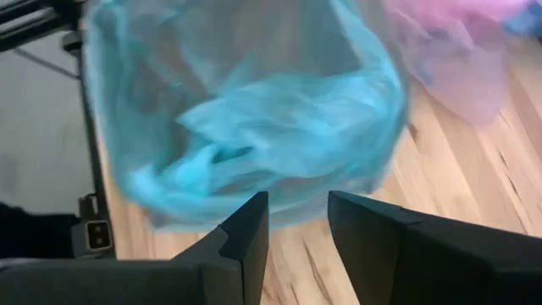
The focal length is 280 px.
Looking through the camera, pixel x=67, y=132 is about 1.38 m away.
Looking through the camera, pixel x=475, y=58 is about 0.34 m away.
Looking through the camera, pixel x=40, y=185 is about 1.34 m away.
Looking through the camera, pixel x=23, y=198 is about 1.34 m away.
Looking through the camera, pixel x=301, y=289 is about 0.39 m away.
